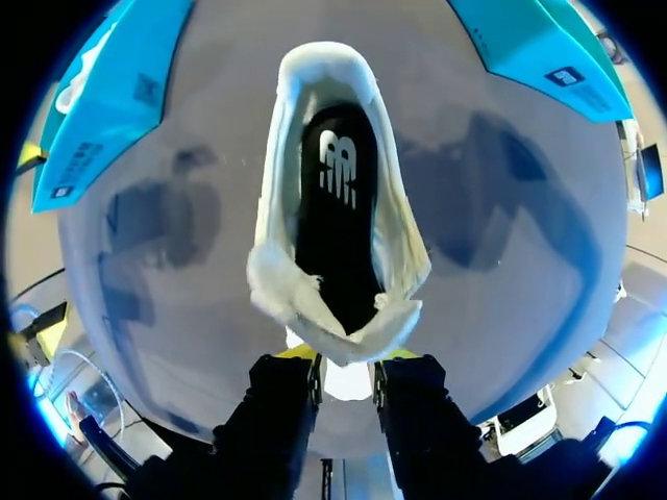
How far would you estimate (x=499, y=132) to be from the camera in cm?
17.9

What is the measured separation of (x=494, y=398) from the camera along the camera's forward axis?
293mm

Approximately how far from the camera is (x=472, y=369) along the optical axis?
0.261 metres

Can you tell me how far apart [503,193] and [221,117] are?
320 millimetres

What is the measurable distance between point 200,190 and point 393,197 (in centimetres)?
19.7

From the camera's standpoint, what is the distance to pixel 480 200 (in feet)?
0.655

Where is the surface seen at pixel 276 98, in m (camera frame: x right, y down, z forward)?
(-0.070, -0.155, 0.166)

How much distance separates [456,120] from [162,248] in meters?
0.367

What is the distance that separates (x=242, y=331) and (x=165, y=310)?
0.424ft

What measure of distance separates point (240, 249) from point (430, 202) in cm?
19.5

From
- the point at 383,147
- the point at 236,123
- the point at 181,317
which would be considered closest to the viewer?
the point at 383,147

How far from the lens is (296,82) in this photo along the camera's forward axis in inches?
3.42

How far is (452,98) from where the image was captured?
0.558ft

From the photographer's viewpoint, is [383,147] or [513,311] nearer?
[383,147]

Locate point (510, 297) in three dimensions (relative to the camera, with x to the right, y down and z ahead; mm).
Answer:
(217, 55, 232)

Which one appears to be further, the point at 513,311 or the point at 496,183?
the point at 513,311

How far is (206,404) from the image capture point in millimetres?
268

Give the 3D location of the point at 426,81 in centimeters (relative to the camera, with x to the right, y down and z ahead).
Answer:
(8.2, -18.3, 16.5)

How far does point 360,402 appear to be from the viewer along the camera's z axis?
26.3 centimetres

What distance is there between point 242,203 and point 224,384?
0.876 feet

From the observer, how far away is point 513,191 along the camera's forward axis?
0.197m

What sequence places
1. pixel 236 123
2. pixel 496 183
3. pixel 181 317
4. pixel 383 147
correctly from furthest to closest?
pixel 181 317 → pixel 496 183 → pixel 236 123 → pixel 383 147

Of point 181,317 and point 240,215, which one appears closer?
point 240,215
